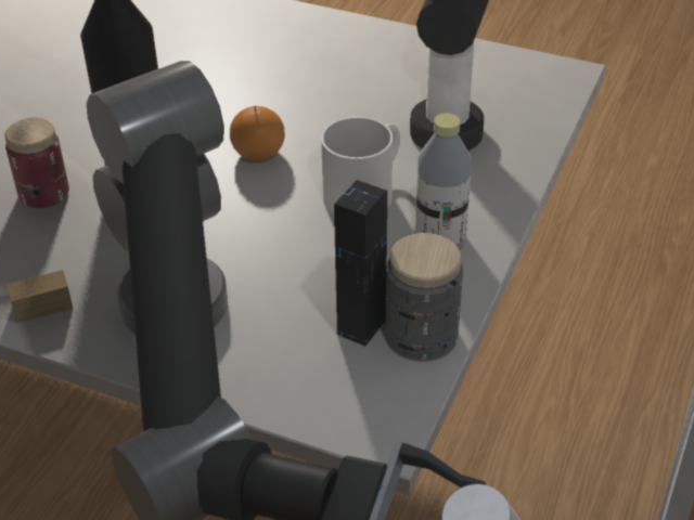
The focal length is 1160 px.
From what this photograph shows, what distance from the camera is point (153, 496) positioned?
101.2 centimetres

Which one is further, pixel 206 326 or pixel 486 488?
pixel 206 326

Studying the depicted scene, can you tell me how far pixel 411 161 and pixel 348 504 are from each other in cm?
70.1

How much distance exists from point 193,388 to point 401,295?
0.29m

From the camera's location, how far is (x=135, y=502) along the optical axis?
1075mm

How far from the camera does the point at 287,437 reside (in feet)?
4.08

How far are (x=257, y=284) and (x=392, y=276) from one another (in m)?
0.22

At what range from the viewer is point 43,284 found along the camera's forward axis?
137.2 cm

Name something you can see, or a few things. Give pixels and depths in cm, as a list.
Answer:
- box (360, 261): 125.5 cm
- bottle (444, 182): 137.8 cm
- jar (423, 296): 125.1 cm
- mug (357, 144): 153.8 cm

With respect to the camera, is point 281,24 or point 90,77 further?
point 281,24

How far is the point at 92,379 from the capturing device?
132.0 cm

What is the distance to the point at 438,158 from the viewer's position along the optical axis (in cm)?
136.7

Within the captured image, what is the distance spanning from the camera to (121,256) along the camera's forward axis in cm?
146.3

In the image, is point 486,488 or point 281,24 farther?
point 281,24

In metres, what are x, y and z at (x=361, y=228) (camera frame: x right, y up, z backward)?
(0.015, 0.034, -1.222)

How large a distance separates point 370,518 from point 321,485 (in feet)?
0.17

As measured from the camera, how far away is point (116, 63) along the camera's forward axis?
139.8 cm

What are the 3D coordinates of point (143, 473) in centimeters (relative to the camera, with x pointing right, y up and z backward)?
(-17.8, -18.7, -101.6)
